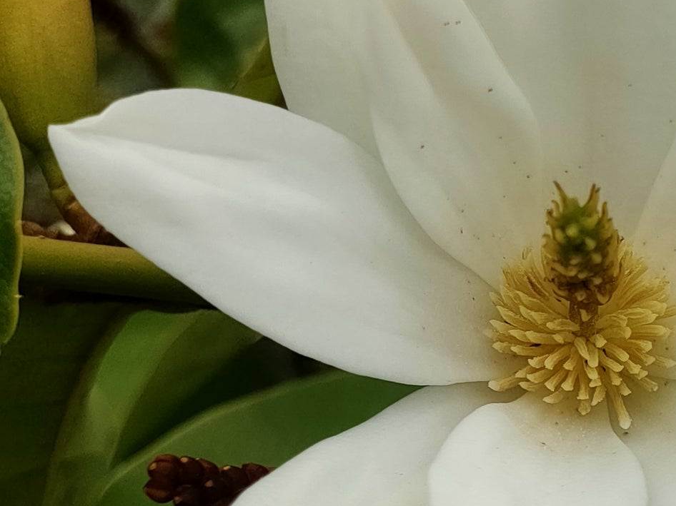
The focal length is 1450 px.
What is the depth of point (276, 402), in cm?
23.1
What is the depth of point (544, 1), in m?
0.171
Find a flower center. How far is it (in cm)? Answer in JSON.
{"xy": [580, 312], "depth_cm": 18.4}
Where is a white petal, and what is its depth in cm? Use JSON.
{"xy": [280, 231], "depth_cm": 15.9}
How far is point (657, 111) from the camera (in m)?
0.177
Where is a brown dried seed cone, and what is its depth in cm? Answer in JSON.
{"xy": [199, 485], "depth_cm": 15.8}
